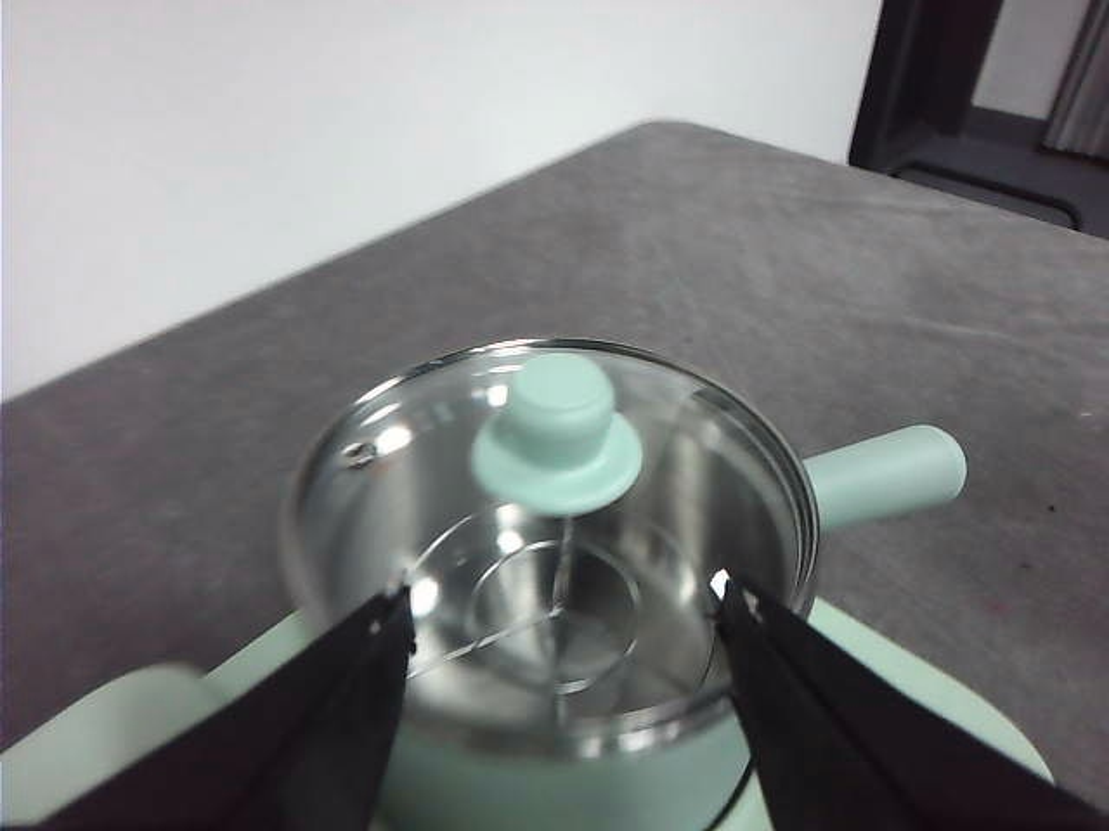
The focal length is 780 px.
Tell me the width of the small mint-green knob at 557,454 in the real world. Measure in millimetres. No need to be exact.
42 millimetres, roughly.
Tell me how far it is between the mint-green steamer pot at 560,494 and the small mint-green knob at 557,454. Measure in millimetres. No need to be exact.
Roughly 11 millimetres.
